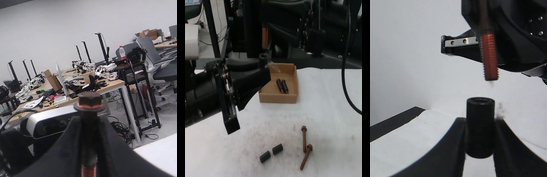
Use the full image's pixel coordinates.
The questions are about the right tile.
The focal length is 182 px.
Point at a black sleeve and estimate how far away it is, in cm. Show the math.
Position in the image: (480, 127)
Edge pixels: (480, 97), (481, 158)
Size in the image = sqrt((481 - 480)^2 + (158 - 97)^2) = 61 px
True size ≈ 3.5 cm
Distance = focal length * true size / size in the image = 182 * 3.5 / 61 = 10.4 cm
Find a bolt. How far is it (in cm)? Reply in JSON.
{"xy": [488, 55], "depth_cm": 11.2}
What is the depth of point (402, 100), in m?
0.873
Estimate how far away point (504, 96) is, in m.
0.687
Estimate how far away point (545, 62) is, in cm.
14.2
